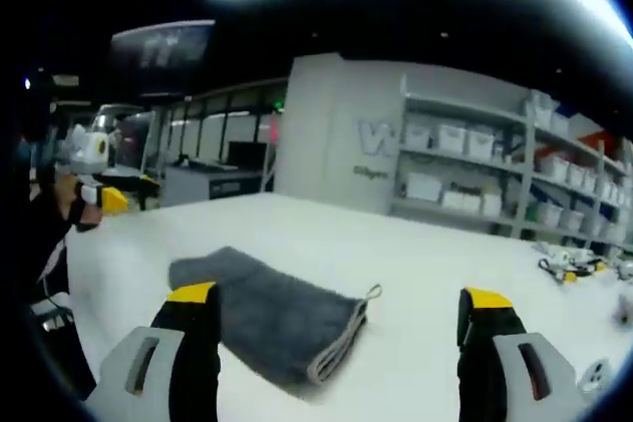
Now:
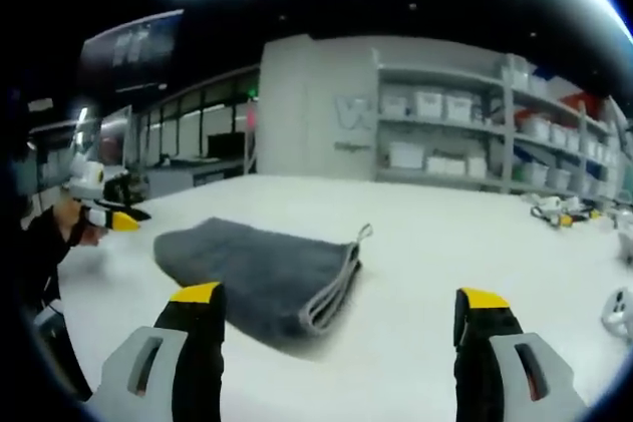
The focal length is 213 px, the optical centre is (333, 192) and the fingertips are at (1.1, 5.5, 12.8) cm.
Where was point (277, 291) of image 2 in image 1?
[286, 340]
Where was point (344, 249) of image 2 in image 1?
[353, 304]
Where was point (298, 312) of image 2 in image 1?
[307, 367]
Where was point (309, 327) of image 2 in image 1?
[315, 380]
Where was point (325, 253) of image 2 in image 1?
[334, 304]
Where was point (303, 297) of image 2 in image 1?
[310, 349]
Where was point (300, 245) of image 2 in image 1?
[311, 293]
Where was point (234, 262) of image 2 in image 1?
[247, 303]
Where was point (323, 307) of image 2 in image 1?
[328, 361]
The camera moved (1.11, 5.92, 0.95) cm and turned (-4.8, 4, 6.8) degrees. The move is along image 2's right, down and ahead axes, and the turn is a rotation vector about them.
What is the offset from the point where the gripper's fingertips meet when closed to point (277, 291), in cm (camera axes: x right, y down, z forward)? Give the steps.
Same point in image 1: (286, 340)
Lens distortion: too large to triangulate
Estimated depth ≈ 20.8 cm
Right of the camera ≈ -6.1 cm
Down from the camera ≈ 10.7 cm
From the fingertips = (right, down, depth) − fingertips = (-6.1, 10.7, 20.8) − (1.1, 5.5, 12.8) = (-7.2, 5.2, 8.0) cm
Would the fingertips close on that exact spot? no
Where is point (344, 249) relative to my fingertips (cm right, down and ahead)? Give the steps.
Same point in image 1: (353, 304)
Lens distortion: too large to triangulate
Estimated depth ≈ 30.0 cm
Right of the camera = (x − centre x) × depth / focal length = (344 − 333) × 30.0 / 213 = 1.5 cm
Down from the camera = (y − centre y) × depth / focal length = (249 − 192) × 30.0 / 213 = 8.0 cm
From the fingertips = (right, down, depth) − fingertips = (1.5, 8.0, 30.0) − (1.1, 5.5, 12.8) = (0.4, 2.5, 17.2) cm
Would the fingertips close on that exact spot? no
